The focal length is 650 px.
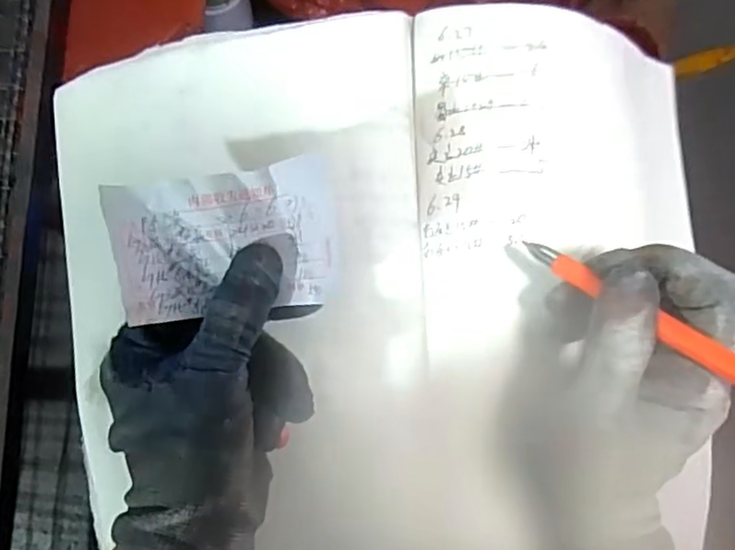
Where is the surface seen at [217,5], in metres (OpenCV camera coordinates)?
(-0.143, -0.251, 0.621)

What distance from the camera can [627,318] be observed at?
0.854 feet

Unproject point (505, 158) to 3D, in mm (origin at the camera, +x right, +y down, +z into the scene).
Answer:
(65, -55, 329)

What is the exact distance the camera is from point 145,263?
266 millimetres

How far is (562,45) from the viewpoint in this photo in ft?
1.09

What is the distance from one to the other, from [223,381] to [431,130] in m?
0.17

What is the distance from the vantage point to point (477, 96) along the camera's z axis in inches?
12.88

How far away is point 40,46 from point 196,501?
22.65 inches

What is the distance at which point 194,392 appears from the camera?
0.25 meters

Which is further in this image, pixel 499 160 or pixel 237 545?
pixel 499 160

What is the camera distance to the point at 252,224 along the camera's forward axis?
28.1 centimetres

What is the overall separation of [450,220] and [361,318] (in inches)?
2.61

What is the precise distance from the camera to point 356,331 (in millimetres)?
335

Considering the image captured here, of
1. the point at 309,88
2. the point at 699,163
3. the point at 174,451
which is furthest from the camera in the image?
the point at 699,163

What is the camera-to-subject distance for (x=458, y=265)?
0.34m

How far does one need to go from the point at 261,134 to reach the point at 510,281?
5.67 inches

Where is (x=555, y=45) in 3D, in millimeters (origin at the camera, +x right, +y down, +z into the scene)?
(88, -108, 331)

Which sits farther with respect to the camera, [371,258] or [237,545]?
[371,258]

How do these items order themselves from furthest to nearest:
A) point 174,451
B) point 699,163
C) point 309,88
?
point 699,163
point 309,88
point 174,451

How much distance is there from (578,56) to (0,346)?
57.8 centimetres

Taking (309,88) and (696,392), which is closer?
(696,392)

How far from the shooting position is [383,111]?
33.0cm

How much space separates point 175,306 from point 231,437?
6.0 cm
